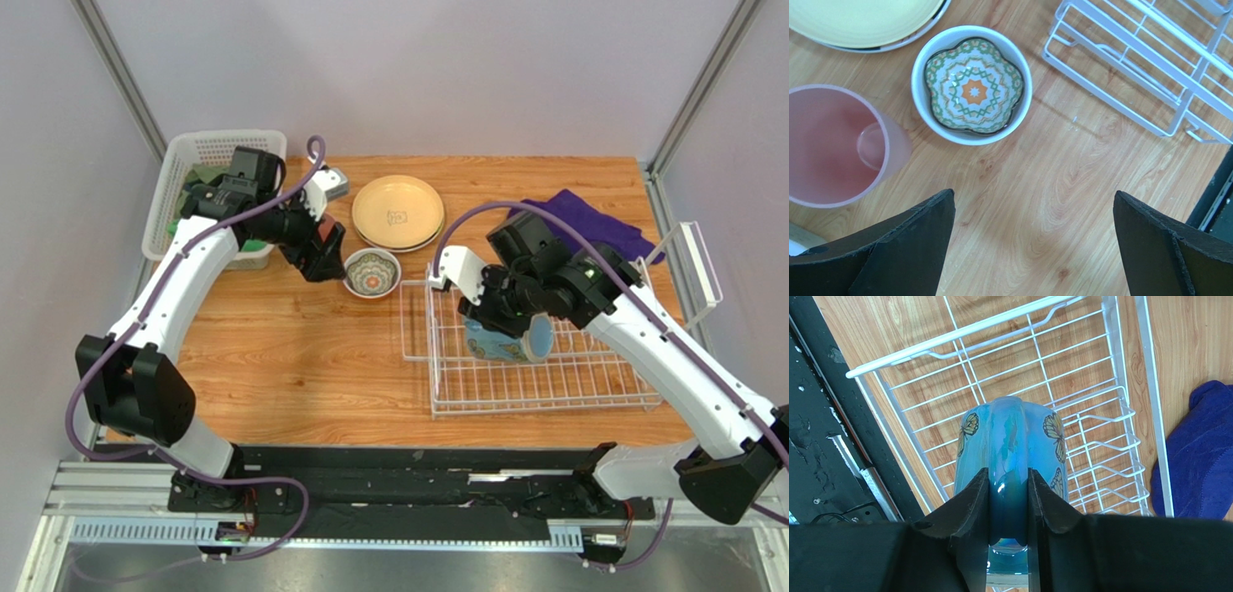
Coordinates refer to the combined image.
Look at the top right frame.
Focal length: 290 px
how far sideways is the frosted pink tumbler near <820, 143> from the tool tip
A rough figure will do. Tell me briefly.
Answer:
Probably 19 cm to the left.
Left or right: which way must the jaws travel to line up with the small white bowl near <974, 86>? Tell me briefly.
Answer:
Left, judging by the image.
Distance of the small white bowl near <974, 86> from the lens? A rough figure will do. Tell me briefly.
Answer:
Around 32 cm.
